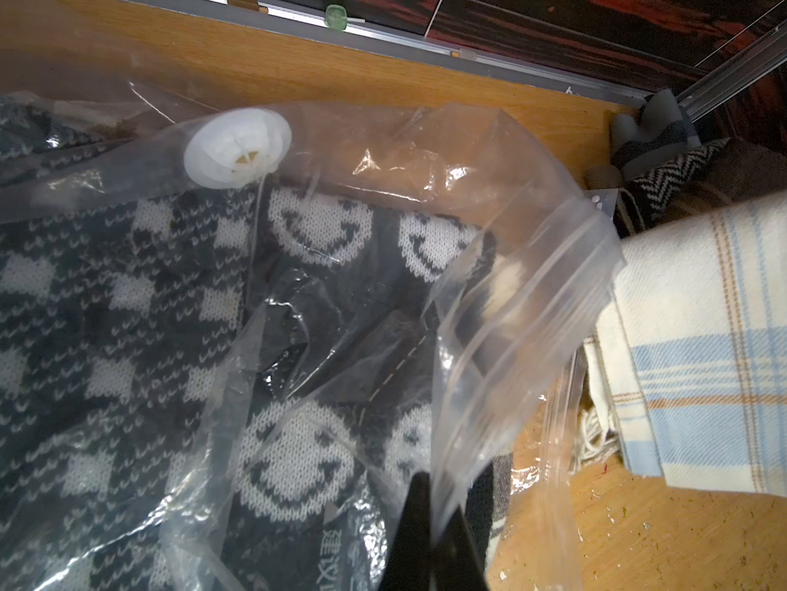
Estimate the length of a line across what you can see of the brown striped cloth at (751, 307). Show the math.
Physical size: about 33.0 cm
Edge pixels: (729, 490), (771, 153)
Size in pixels = sqrt((771 - 729)^2 + (490 - 153)^2) = 340 px
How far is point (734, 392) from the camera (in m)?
0.251
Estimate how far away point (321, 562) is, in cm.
17.9
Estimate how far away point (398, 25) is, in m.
0.364
